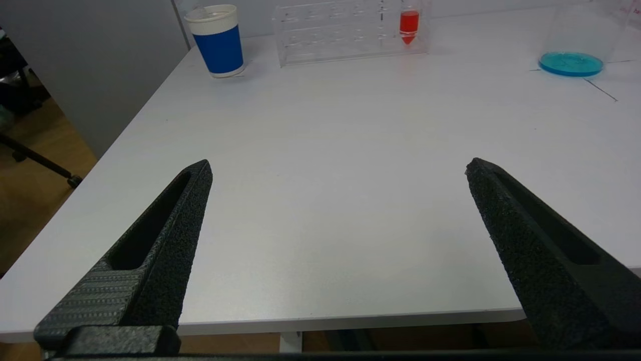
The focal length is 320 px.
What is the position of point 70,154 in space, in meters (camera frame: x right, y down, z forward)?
(-1.433, -0.136, 1.857)

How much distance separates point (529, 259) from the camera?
3.32 inches

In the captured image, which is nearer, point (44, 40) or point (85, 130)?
point (44, 40)

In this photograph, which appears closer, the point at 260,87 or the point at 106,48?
the point at 260,87

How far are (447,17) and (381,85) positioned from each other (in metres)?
0.300

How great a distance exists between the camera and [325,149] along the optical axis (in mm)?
345

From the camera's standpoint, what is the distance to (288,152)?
348mm

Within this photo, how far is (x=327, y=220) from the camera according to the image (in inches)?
10.75

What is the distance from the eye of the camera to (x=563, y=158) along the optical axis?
0.295 meters

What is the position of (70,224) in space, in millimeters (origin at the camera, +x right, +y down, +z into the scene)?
(-236, 45, 306)

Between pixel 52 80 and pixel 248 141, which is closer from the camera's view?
pixel 248 141

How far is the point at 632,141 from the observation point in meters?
0.301

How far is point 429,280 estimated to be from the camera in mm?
223

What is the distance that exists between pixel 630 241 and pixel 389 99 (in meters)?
0.265

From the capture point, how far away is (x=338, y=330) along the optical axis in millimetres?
226

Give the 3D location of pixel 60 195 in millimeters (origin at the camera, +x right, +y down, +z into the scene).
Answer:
(-1300, 90, 1621)

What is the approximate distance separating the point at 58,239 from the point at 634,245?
1.525 ft

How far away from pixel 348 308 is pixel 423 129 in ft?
0.717

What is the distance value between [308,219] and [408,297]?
0.102 meters

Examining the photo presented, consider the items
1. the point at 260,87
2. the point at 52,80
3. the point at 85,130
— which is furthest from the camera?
the point at 85,130

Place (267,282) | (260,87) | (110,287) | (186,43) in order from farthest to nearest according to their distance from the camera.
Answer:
(186,43) > (260,87) > (267,282) > (110,287)

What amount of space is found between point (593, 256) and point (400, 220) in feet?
0.622

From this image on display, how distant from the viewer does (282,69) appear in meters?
0.516
